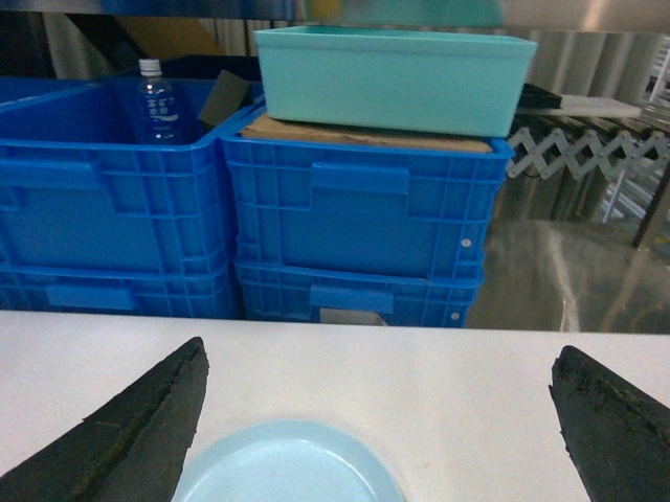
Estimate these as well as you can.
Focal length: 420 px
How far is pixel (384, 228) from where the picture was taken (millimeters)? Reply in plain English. The scene depth at pixel (384, 228) is 485 millimeters.
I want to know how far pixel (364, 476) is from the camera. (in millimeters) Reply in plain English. The camera's distance to pixel (364, 476) comes out to 335 millimeters.
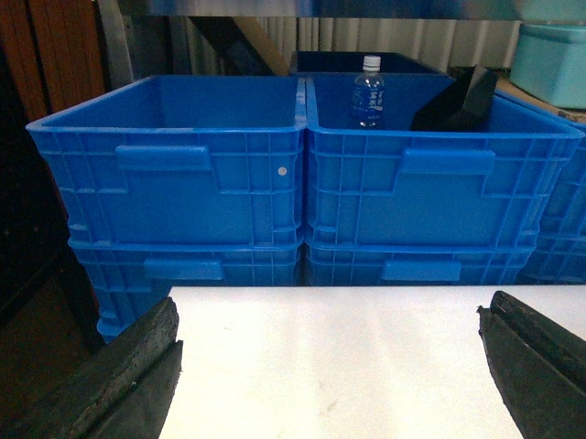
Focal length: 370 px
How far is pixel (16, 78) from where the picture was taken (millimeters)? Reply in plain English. The scene depth at pixel (16, 78) is 745 millimeters.
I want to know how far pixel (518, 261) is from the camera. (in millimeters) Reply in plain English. The camera's distance to pixel (518, 261) comes out to 503 millimeters.
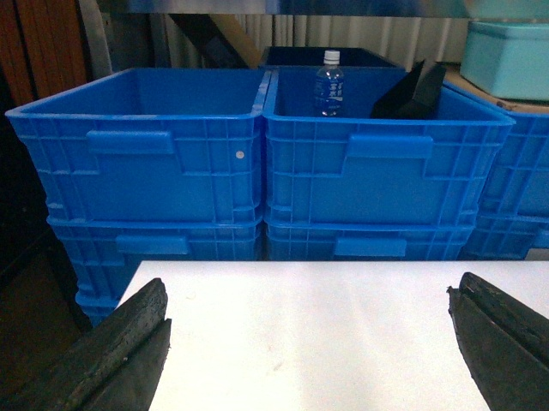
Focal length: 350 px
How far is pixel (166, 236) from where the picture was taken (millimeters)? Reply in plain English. The scene depth at pixel (166, 236) is 500 millimeters.
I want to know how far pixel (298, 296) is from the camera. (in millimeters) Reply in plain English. The camera's distance to pixel (298, 296) comes out to 449 millimeters.
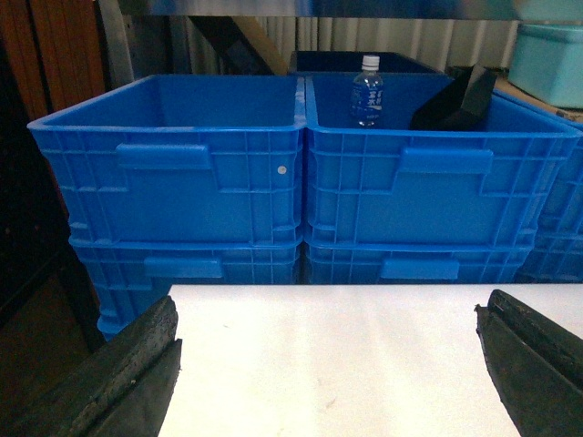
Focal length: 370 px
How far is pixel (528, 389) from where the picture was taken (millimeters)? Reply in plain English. The scene depth at pixel (528, 389) is 85 millimeters.
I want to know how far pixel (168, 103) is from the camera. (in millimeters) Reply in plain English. The camera's distance to pixel (168, 103) comes out to 772 millimeters.
